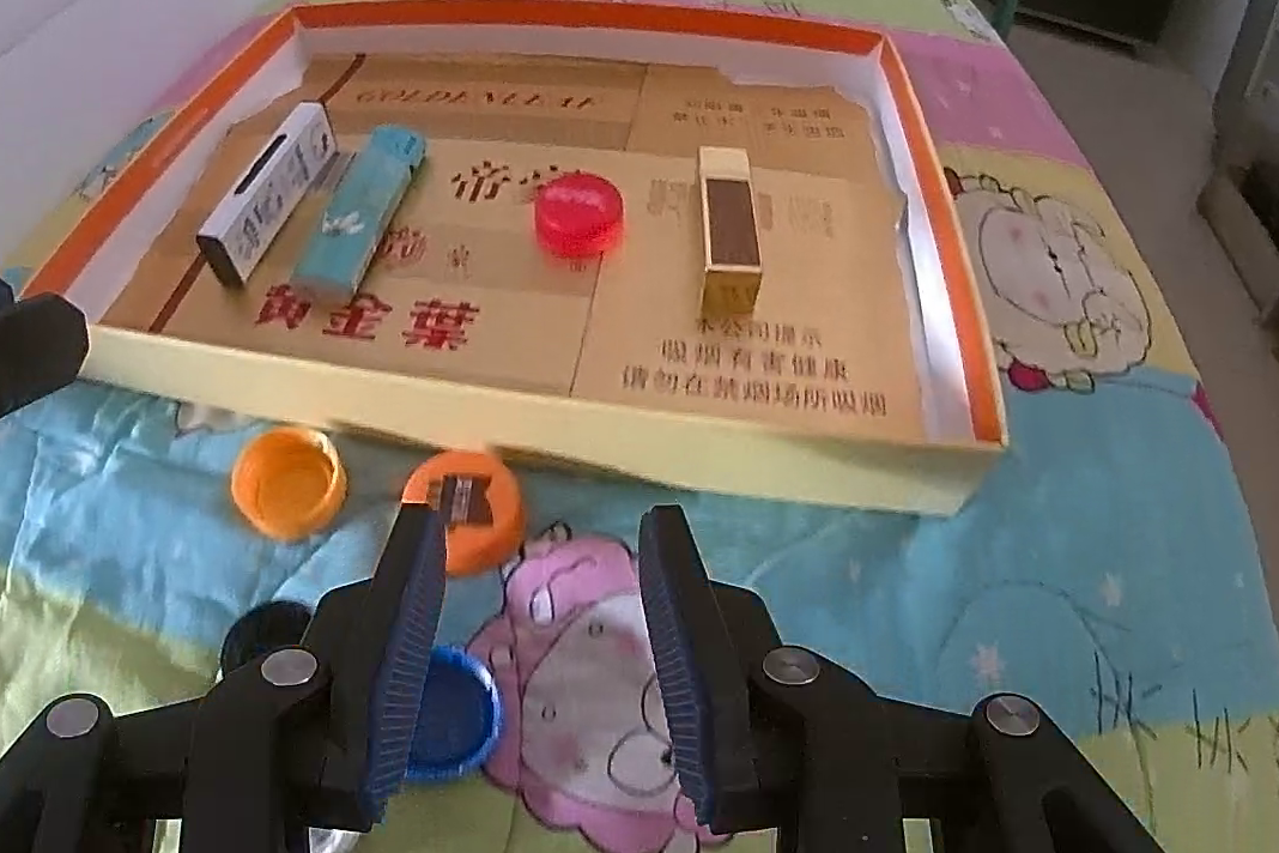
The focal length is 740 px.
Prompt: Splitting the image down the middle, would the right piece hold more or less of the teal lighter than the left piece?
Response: less

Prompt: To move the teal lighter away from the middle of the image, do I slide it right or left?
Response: left

